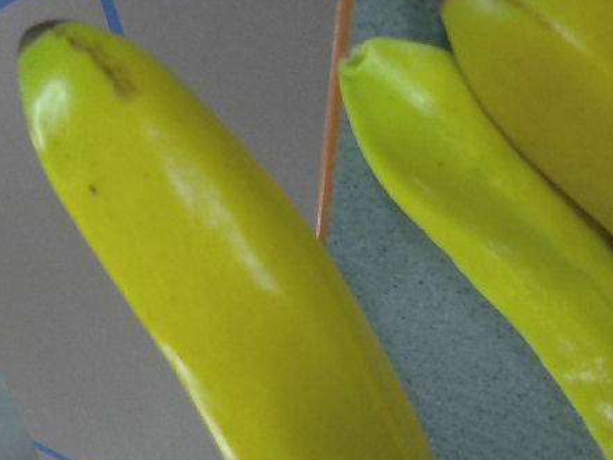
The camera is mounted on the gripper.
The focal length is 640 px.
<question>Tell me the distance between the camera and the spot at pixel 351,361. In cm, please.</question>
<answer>11.5 cm</answer>
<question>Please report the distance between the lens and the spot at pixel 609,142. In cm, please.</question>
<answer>11.7 cm</answer>
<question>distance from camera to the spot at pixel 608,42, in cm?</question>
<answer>11.1 cm</answer>
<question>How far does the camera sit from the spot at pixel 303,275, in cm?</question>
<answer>11.6 cm</answer>
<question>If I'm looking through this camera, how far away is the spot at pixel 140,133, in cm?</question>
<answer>11.9 cm</answer>
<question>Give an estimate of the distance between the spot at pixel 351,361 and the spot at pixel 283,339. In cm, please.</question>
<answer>1.3 cm</answer>
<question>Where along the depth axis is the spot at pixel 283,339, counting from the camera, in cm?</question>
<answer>11.1 cm</answer>
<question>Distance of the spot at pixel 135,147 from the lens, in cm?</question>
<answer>11.9 cm</answer>
